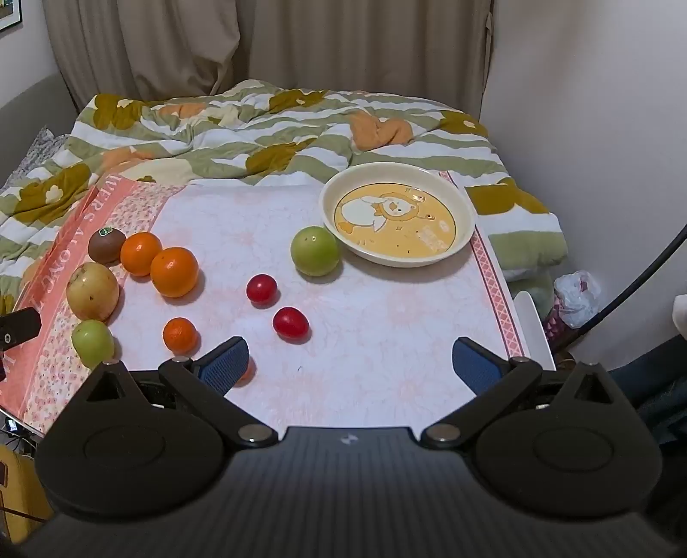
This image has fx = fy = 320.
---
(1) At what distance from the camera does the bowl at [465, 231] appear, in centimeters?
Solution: 38.4
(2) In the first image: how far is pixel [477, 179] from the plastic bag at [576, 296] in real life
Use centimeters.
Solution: 42.3
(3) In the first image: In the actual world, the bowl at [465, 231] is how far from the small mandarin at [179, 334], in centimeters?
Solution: 34.7
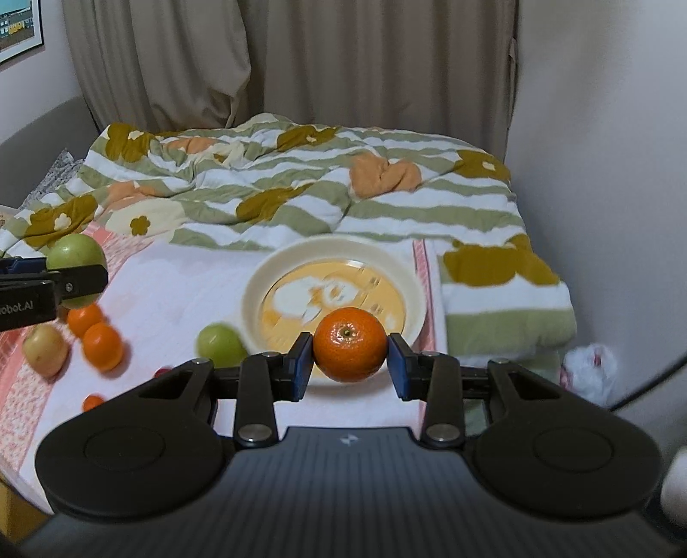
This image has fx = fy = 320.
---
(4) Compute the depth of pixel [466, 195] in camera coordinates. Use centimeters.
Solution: 85.2
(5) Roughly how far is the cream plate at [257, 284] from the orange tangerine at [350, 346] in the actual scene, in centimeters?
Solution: 26.1
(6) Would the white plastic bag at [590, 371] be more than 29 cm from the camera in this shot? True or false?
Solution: True
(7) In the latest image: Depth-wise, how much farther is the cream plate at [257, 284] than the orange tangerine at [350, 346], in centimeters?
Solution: 23.8
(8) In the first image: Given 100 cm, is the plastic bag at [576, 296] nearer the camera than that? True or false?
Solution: True
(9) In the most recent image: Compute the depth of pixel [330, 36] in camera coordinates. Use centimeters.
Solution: 110.1
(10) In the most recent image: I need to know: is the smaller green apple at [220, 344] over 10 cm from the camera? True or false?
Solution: True
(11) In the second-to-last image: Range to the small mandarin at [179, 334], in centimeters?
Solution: 27.6
